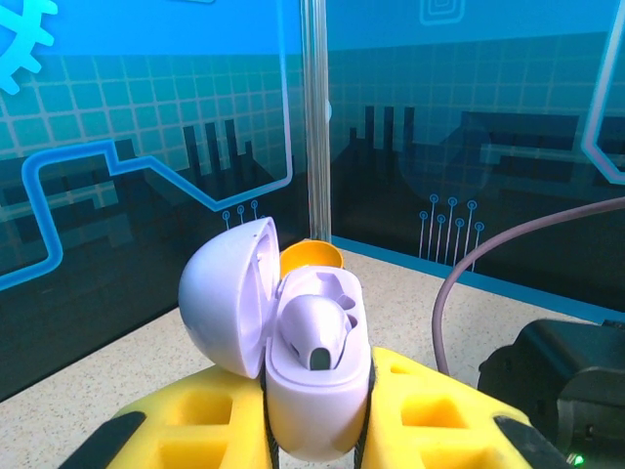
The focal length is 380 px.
The open purple case located at (312, 391) closer than 0.03 metres to the lens?
[1] Yes
[2] No
Answer: 2
Between the surface at (594, 98) and the surface at (267, 80), how much farther out is the latter?
[1] 0.110 metres
[2] 0.065 metres
[3] 0.185 metres
Answer: 3
Of the surface at (606, 18) and the surface at (596, 440), which sits deeper in the scene?
[1] the surface at (606, 18)
[2] the surface at (596, 440)
Answer: 1
Is the gap between the camera and the surface at (175, 376) smaller than 0.2 metres?
[1] No
[2] Yes
Answer: 1
Is the surface at (530, 87) in excess of 0.41 metres from the lens?
[1] No
[2] Yes
Answer: 2
